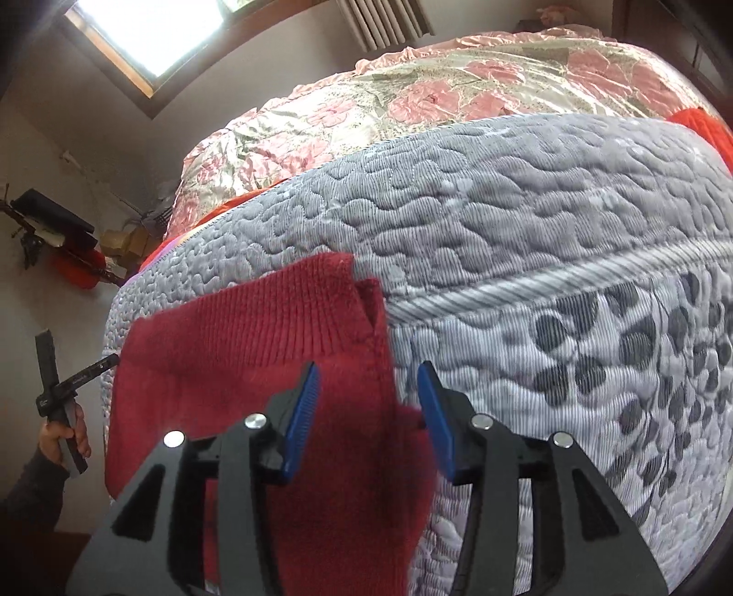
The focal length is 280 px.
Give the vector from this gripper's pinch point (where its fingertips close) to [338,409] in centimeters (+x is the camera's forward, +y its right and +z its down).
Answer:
(1.9, -1.8, 2.4)

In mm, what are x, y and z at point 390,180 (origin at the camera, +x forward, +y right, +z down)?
(172, 14, -78)

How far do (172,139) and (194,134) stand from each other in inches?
7.59

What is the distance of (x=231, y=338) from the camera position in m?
0.199

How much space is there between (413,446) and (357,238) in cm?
12.8

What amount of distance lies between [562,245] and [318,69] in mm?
1621

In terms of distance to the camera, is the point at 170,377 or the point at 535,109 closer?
the point at 170,377

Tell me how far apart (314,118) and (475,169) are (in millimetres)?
792

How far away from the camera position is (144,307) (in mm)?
327

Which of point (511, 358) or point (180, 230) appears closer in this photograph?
point (511, 358)

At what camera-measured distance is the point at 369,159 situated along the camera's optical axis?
188 mm

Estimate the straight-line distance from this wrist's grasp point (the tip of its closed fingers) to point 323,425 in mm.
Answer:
46

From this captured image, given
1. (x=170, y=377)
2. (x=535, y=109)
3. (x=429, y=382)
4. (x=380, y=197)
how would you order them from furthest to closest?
(x=535, y=109), (x=170, y=377), (x=380, y=197), (x=429, y=382)

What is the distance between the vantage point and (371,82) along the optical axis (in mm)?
684

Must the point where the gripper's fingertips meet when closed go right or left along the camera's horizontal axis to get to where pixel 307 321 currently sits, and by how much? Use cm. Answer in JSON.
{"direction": "left", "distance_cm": 3.9}

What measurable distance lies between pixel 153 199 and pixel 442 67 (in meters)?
2.422

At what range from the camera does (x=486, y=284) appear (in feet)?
0.453

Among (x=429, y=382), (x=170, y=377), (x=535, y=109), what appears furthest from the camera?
(x=535, y=109)

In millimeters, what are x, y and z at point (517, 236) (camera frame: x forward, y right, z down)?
(130, 78, -34)

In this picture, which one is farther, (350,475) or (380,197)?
(380,197)

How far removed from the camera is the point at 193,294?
25.3 cm

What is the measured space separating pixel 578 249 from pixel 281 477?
156mm

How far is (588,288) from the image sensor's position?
0.106 m

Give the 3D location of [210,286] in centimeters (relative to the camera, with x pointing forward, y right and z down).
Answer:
(23.9, -15.0, -1.3)

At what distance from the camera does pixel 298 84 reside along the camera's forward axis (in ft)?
3.943

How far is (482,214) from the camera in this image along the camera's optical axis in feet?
0.459

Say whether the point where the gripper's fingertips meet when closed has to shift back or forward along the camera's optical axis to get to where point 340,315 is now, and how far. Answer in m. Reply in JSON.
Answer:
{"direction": "forward", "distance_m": 0.037}
